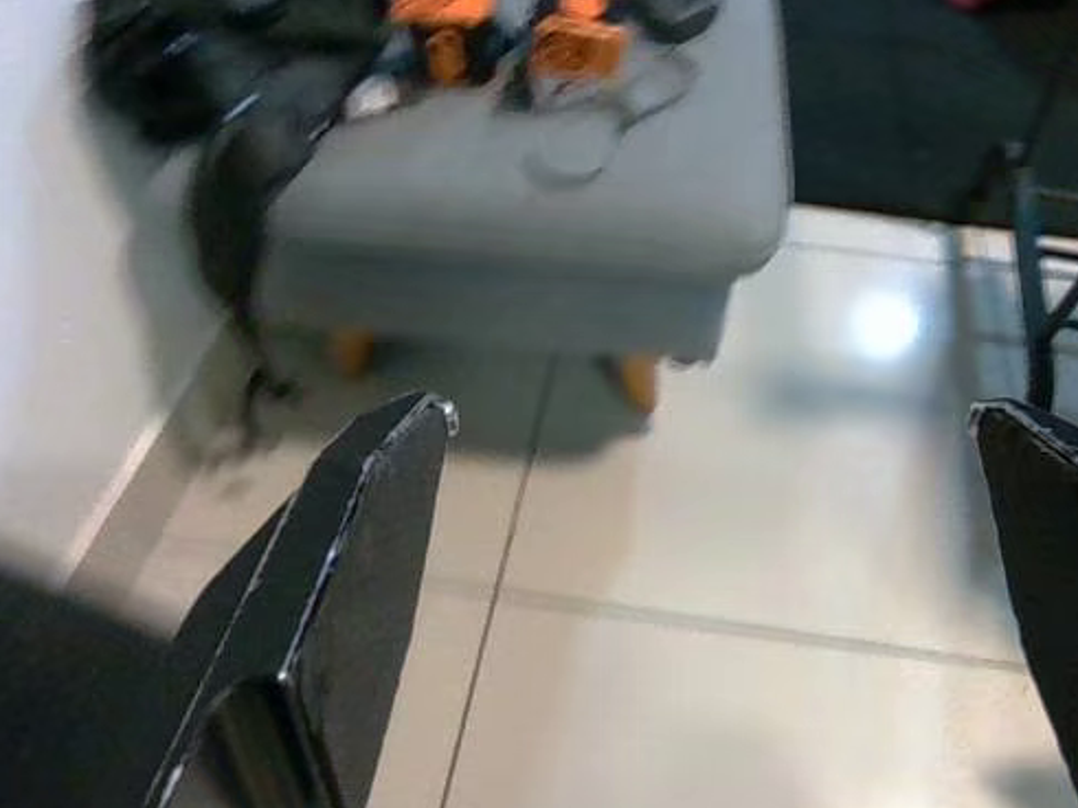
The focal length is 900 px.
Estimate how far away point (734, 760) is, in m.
0.767
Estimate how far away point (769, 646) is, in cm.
83.4
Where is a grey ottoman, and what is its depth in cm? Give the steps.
Position in the image: (666, 220)
Endpoints: (371, 118), (786, 161)
Apparent span = √((786 − 371)² + (161 − 118)²) = 417 px
Actual span ≈ 36.2 cm
Distance from the camera = focal length × actual span / apparent span = 900 × 36.2 / 417 = 78.1 cm
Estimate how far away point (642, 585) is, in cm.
86.4
